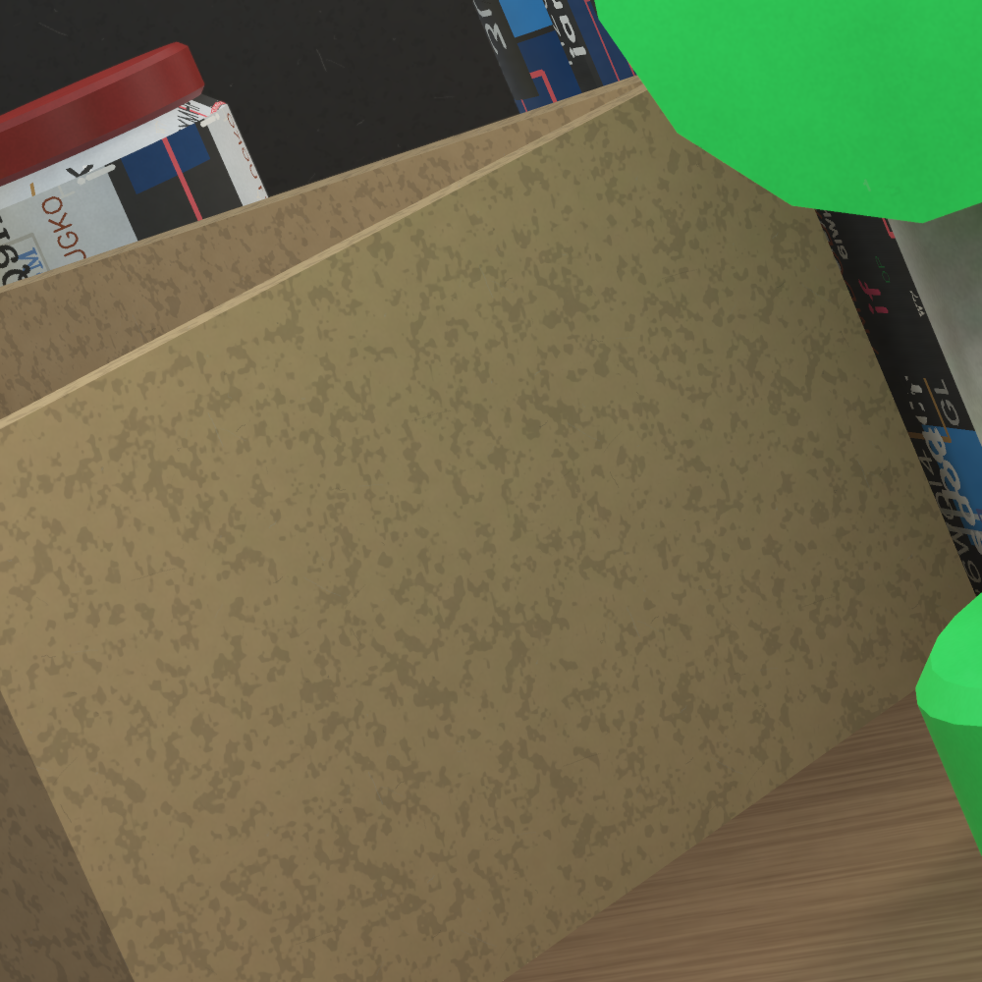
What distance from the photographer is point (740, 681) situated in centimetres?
72.9

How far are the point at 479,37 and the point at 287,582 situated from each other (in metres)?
3.012

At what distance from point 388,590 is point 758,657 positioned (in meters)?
0.082

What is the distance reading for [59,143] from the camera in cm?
105.6

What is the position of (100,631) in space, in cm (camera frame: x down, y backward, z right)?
(2.2, -64.5, -6.1)

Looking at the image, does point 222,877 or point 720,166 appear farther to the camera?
point 720,166

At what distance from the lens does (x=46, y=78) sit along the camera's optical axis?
3.632 m

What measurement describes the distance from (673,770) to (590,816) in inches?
0.82

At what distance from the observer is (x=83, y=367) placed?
915 mm

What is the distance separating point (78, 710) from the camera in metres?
0.641

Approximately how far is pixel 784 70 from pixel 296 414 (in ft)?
0.442

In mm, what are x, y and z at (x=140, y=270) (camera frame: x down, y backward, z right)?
(-47, -886, -75)

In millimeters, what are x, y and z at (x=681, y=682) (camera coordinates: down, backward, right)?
(33, -720, 33)

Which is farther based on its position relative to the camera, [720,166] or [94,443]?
[720,166]

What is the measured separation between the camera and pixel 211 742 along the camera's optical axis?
65.6cm

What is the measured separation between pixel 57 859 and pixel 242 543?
2.38 inches

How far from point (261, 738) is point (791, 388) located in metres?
0.137

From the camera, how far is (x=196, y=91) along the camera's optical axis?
1.083 m

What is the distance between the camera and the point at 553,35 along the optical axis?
3.050 feet

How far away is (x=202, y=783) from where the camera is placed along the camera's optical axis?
654 millimetres
